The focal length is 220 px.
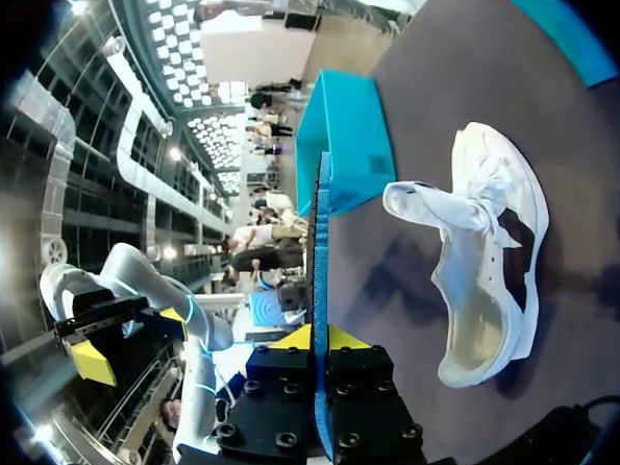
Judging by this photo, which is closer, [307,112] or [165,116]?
[307,112]

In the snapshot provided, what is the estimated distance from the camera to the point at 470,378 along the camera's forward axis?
0.125 m

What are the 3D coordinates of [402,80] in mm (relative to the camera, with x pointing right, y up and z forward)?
(186, 320, 347)

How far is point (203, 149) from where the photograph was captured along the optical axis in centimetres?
663.8

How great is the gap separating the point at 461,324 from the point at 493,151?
180 millimetres

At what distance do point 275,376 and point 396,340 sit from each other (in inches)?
17.46

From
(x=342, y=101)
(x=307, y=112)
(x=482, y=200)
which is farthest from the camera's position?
(x=307, y=112)

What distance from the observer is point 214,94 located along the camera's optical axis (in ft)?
17.258

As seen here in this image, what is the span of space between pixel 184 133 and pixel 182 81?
2.128 metres

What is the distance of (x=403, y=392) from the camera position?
36.3cm

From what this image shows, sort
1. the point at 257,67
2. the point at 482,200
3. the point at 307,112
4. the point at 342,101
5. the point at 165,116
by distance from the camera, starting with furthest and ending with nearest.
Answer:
1. the point at 165,116
2. the point at 257,67
3. the point at 307,112
4. the point at 342,101
5. the point at 482,200

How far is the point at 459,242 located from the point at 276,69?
20.569 ft

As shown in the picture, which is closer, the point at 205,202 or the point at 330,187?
the point at 330,187

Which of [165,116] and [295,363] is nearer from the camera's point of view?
[295,363]

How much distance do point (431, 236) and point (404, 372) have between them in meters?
0.301

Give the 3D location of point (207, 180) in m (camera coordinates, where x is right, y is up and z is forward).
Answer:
(-3.596, 1.842, 7.000)

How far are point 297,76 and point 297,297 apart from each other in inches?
218.87

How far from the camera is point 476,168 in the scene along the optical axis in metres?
0.161

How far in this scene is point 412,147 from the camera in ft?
1.175

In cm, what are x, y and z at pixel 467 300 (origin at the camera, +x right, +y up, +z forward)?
(15.8, -6.7, 17.1)

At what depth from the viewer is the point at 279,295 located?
2663 mm

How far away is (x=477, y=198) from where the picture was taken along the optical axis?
0.484 feet

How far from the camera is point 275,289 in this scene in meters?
2.963
